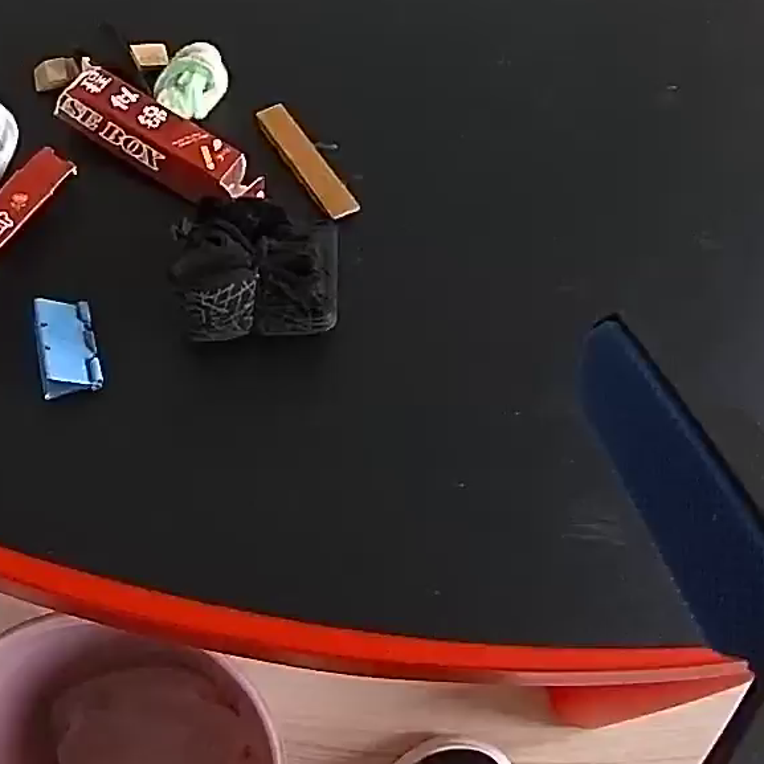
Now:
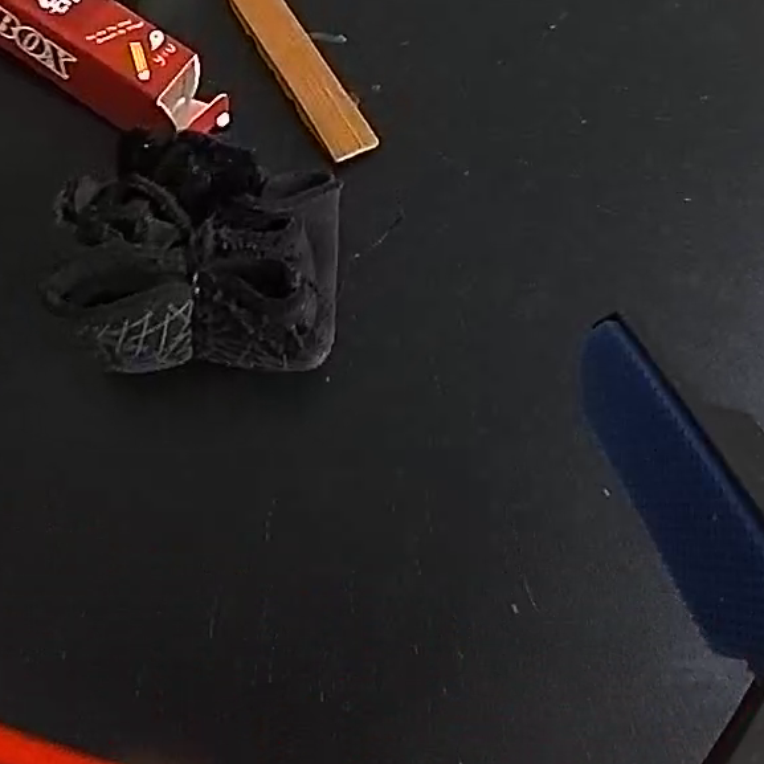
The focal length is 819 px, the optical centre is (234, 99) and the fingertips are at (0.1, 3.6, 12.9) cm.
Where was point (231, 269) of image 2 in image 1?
[277, 262]
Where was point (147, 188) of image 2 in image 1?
[222, 224]
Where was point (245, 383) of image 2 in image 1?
[280, 349]
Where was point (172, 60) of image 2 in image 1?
[228, 157]
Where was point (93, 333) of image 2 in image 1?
[198, 296]
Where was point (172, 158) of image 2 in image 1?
[234, 209]
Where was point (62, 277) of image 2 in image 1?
[180, 264]
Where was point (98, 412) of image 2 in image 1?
[186, 370]
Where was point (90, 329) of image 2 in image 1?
[197, 293]
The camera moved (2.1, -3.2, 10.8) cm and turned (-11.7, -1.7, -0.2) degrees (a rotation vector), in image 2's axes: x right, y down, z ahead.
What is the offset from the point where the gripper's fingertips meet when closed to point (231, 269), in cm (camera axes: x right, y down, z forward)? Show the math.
In image 1: (277, 262)
Lens distortion: small
Corrected for the turn = (277, 262) rotated by (11.7, 1.7, 0.2) degrees = (300, 93)
Shift in y = 93 - 269 = -176 px
Pixels from centre = 93 - 99 = -6 px
Depth = (focal length * move down - pixels from centre * move ahead) / shift = (819 * (-3.2) - (-6) * 10.8) / (-176) = (-2620.8 - (-64.8)) / (-176) = -2556 / (-176) = 14.5 cm
Right of the camera = (x - centre x) * depth / focal length = (231 - 234) * 14.5 / 819 = -0.1 cm
Down from the camera = (y - centre y) * depth / focal length = (269 - 99) * 14.5 / 819 = 3.0 cm
Offset = (right, down, depth) - fingertips = (-0.1, 3.0, 14.5) - (0.1, 3.6, 12.9) = (-0.2, -0.6, 1.6) cm
Between the fingers? no
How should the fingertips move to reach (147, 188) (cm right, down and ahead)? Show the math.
In image 1: (222, 224)
Lens distortion: small
Corrected for the turn = (222, 224) rotated by (11.7, 1.7, 0.2) degrees = (246, 56)
Shift in y = 56 - 188 = -132 px
Pixels from centre = 56 - 99 = -43 px
Depth = (focal length * move down - pixels from centre * move ahead) / shift = (819 * (-3.2) - (-43) * 10.8) / (-132) = (-2620.8 - (-464.4)) / (-132) = -2156.4 / (-132) = 16.3 cm
Right of the camera = (x - centre x) * depth / focal length = (147 - 234) * 16.3 / 819 = -1.7 cm
Down from the camera = (y - centre y) * depth / focal length = (188 - 99) * 16.3 / 819 = 1.8 cm
Offset = (right, down, depth) - fingertips = (-1.7, 1.8, 16.3) - (0.1, 3.6, 12.9) = (-1.8, -1.8, 3.4) cm
Between the fingers? no
